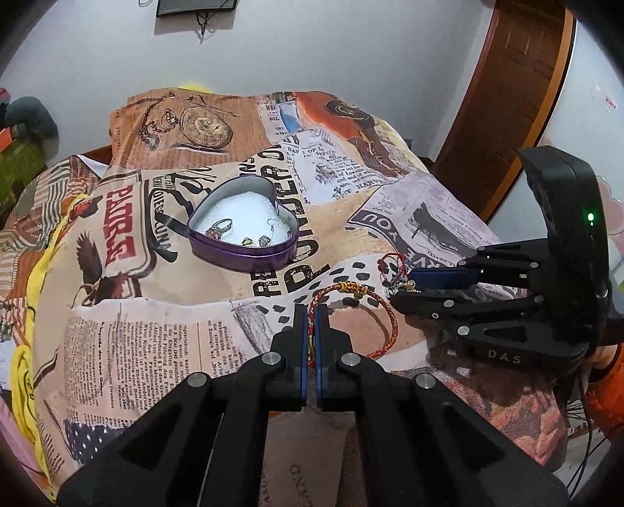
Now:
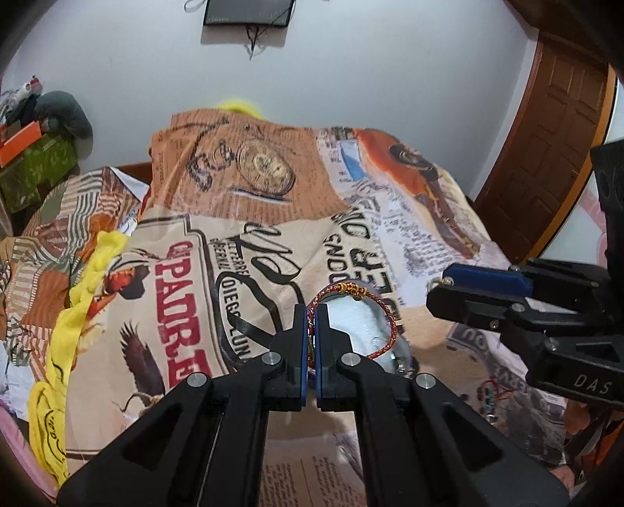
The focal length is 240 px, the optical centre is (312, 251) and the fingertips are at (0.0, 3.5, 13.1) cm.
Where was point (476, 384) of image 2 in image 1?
[376, 256]
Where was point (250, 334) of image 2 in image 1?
[170, 224]
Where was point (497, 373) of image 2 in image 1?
[410, 258]
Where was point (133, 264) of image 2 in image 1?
[92, 197]
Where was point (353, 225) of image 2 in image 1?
[268, 152]
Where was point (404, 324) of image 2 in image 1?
[308, 217]
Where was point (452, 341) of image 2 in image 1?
[352, 223]
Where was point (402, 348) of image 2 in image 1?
[300, 232]
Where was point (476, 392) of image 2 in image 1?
[376, 263]
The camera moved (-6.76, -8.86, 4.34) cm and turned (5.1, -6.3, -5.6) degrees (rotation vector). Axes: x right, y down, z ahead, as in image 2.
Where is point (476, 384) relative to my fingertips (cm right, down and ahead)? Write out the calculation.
Same point in image 1: (376, 256)
Lens distortion: too large to triangulate
Estimated depth ≈ 14.8 cm
Right of the camera ≈ 14.3 cm
Down from the camera ≈ 11.6 cm
From the fingertips = (right, down, depth) - fingertips = (14.3, 11.6, 14.8) - (0.0, 3.5, 13.1) = (14.3, 8.1, 1.7) cm
Is that point where the fingertips would close? no
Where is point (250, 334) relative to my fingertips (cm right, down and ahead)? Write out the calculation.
Same point in image 1: (170, 224)
Lens distortion: too large to triangulate
Estimated depth ≈ 18.5 cm
Right of the camera ≈ -5.1 cm
Down from the camera ≈ 6.8 cm
From the fingertips = (right, down, depth) - fingertips = (-5.1, 6.8, 18.5) - (0.0, 3.5, 13.1) = (-5.1, 3.3, 5.4) cm
Is that point where the fingertips would close? no
